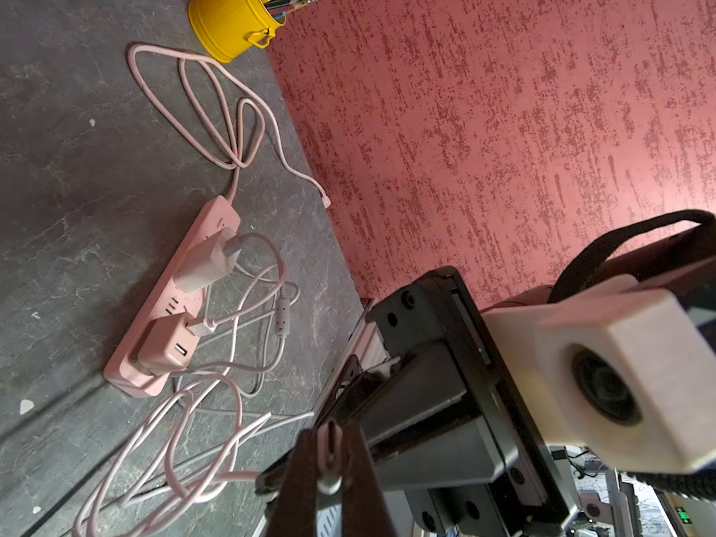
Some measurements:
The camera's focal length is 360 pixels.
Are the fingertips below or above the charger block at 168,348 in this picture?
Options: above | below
below
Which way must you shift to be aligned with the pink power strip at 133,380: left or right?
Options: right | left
left
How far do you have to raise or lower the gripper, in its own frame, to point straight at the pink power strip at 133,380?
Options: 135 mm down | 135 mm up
135 mm down
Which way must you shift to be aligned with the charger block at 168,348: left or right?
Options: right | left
left
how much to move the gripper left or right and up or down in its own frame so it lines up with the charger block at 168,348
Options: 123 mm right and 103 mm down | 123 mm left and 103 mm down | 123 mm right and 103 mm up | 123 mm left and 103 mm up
123 mm left and 103 mm down
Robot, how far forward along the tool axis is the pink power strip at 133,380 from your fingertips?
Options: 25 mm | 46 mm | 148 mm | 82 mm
148 mm
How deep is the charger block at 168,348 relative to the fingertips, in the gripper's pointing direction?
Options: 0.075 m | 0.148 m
0.148 m
